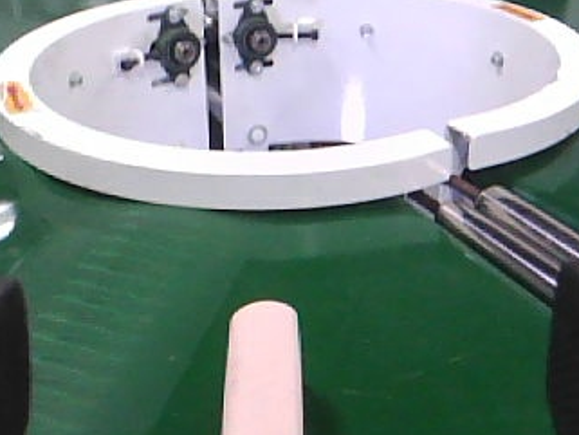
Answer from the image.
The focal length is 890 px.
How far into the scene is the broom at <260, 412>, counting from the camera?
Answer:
It's roughly 43.6 centimetres from the lens.
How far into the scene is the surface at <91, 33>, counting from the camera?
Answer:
It's roughly 105.1 centimetres from the lens.
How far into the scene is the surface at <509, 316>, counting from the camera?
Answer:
It's roughly 59.9 centimetres from the lens.
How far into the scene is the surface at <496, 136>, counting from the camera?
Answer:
It's roughly 77.2 centimetres from the lens.
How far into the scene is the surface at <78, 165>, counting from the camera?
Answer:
It's roughly 74.1 centimetres from the lens.
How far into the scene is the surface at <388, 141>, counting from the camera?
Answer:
It's roughly 74.7 centimetres from the lens.
